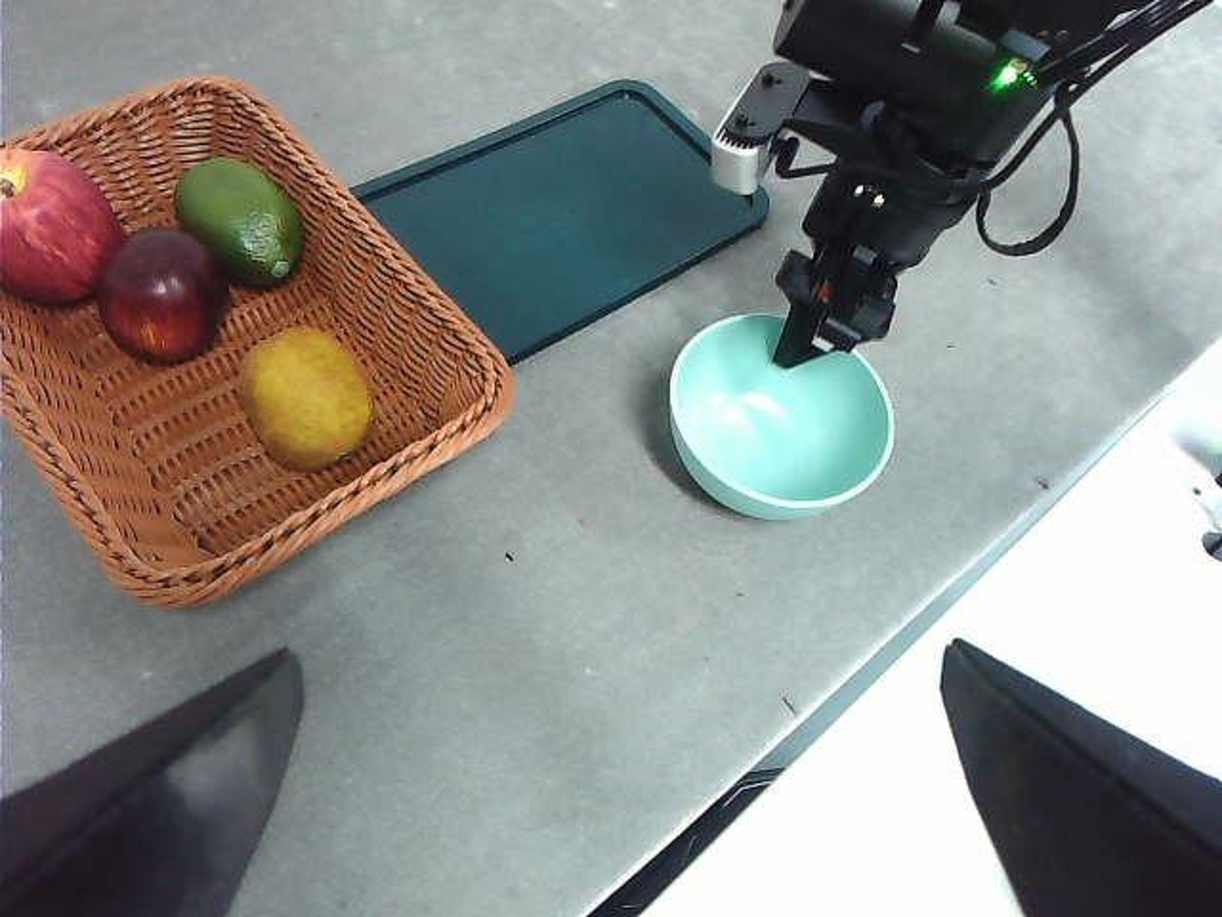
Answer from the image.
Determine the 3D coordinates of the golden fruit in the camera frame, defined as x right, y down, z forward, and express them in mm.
(-151, -30, 412)

